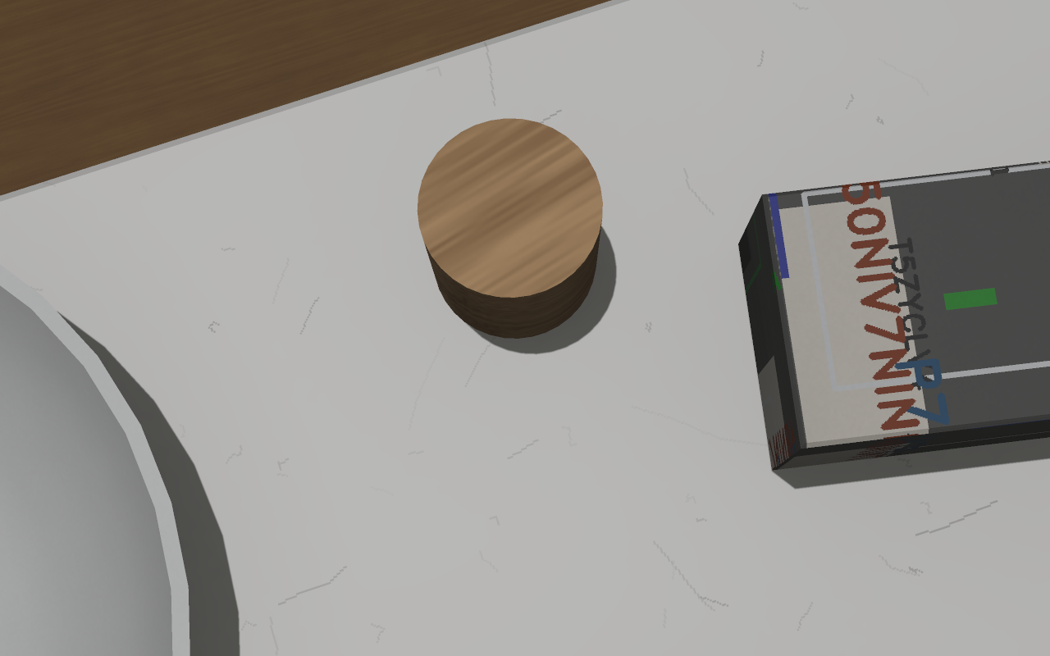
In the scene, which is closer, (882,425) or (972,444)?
(882,425)

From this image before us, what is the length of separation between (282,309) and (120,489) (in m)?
0.05

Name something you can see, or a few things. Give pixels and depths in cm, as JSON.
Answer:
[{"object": "cylinder", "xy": [511, 226], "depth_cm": 27.6}]

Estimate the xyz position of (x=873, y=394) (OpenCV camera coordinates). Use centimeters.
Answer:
(6.0, 1.2, 27.0)

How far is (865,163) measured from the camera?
1.040 ft

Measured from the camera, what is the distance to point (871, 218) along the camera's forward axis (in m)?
0.28

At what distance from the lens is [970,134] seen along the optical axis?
318 mm

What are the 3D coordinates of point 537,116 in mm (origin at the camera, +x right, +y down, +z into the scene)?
(3, -43, 320)

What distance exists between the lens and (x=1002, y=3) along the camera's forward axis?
0.32 m

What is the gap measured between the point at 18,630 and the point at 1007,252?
196 millimetres

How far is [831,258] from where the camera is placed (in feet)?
0.90

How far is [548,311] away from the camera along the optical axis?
0.958ft

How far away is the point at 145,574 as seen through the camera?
278 mm

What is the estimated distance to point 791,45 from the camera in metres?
0.32

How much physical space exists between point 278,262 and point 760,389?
99 millimetres

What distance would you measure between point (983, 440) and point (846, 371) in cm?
4.2

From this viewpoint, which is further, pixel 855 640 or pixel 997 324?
pixel 855 640

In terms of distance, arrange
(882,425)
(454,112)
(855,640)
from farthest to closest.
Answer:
(454,112), (855,640), (882,425)
